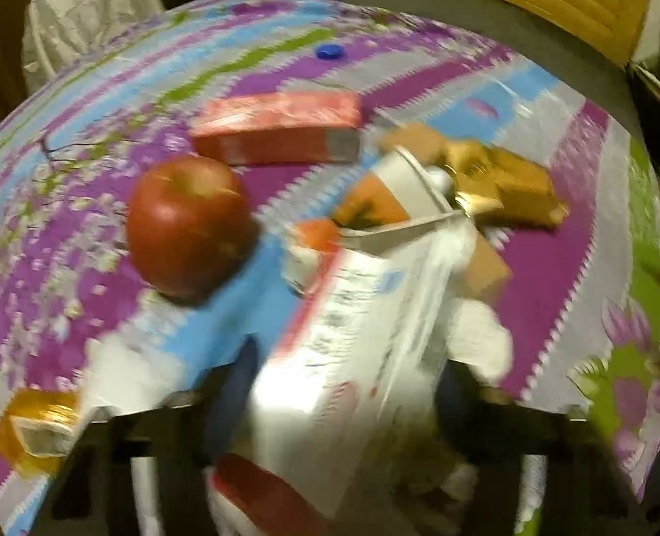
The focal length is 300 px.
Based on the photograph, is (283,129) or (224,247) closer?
(224,247)

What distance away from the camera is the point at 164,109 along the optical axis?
260mm

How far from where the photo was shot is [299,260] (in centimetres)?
13.1

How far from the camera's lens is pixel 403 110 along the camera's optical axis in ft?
0.794

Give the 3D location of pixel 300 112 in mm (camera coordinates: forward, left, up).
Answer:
(191, 22, 109)

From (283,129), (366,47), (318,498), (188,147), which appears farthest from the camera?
(366,47)

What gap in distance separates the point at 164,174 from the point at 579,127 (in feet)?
1.493

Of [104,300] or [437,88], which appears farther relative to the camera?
[437,88]

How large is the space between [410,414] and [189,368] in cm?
10.5

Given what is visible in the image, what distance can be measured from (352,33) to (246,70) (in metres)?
0.195

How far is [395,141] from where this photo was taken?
0.175m

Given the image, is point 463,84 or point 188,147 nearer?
point 188,147

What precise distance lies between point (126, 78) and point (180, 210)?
17.29 inches

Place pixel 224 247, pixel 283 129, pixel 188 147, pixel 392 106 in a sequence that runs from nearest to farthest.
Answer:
1. pixel 224 247
2. pixel 283 129
3. pixel 188 147
4. pixel 392 106

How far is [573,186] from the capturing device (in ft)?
0.649

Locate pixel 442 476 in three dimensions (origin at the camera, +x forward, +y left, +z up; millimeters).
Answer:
(82, -39, -73)

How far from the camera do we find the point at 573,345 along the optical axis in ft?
0.422

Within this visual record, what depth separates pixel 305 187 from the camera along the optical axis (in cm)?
19.1

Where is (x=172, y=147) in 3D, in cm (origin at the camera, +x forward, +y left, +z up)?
(22.2, 13.8, 10.4)

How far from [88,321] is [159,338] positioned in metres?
0.066

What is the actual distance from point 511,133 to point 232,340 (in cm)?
29.3

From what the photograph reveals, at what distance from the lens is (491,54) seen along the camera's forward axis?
0.349m

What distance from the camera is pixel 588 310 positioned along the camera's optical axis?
13.8cm
